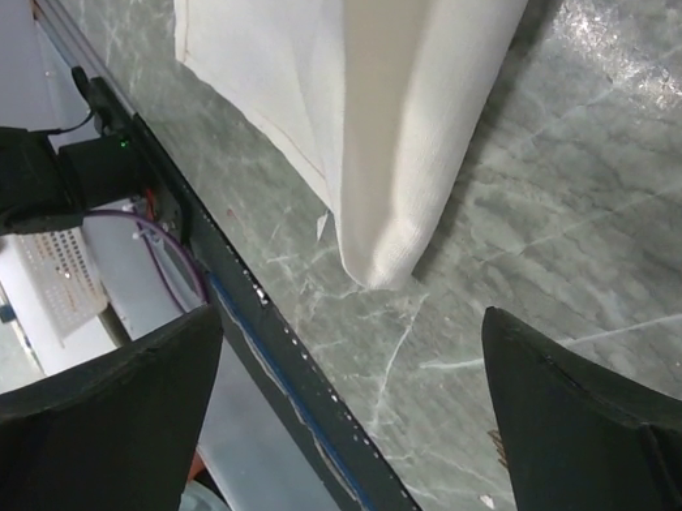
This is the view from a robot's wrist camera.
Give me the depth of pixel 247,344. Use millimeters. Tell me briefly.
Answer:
Pixel 247,344 appears at a camera distance of 464 mm.
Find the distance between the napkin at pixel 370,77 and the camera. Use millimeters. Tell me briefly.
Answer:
Looking through the camera, the napkin at pixel 370,77 is about 196 mm away.
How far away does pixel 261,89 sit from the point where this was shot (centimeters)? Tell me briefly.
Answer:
Looking through the camera, pixel 261,89 is about 29.5 cm away.
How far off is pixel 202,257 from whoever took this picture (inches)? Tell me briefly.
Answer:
The distance from the camera to pixel 202,257 is 19.0 in.
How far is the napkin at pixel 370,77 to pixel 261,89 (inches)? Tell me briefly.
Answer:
The actual distance between the napkin at pixel 370,77 and pixel 261,89 is close to 4.6 in.
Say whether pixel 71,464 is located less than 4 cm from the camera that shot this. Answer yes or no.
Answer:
No
